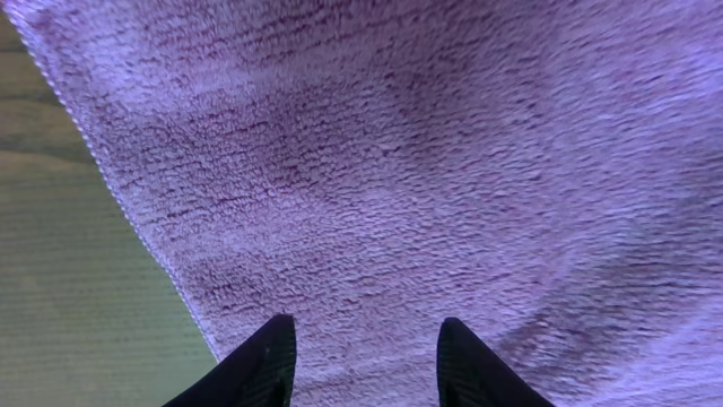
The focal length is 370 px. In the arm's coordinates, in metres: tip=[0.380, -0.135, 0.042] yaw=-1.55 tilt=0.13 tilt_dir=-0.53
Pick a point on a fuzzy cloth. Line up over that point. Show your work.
Fuzzy cloth: at (392, 165)
Where the gripper would land: (353, 246)
Offset right in the picture ≈ 0.014 m
Offset up in the picture ≈ 0.033 m
Picture right, in the arm's axes = (cos(yaw), sin(yaw)) = (cos(-1.55), sin(-1.55)) = (0.021, -1.000)
Picture up, in the arm's axes = (-sin(yaw), cos(yaw)) = (1.000, 0.021)
Move = offset right * picture right + offset up * picture up = 0.014 * (0.021, -1.000) + 0.033 * (1.000, 0.021) = (0.033, -0.013) m
Target = tip + move = (0.380, -0.135) + (0.033, -0.013) = (0.413, -0.148) m
Distance to move = sqrt(0.033^2 + (-0.013)^2) = 0.035 m
Lined up to begin with (within 0.02 m)? 0.035 >= 0.02, so no
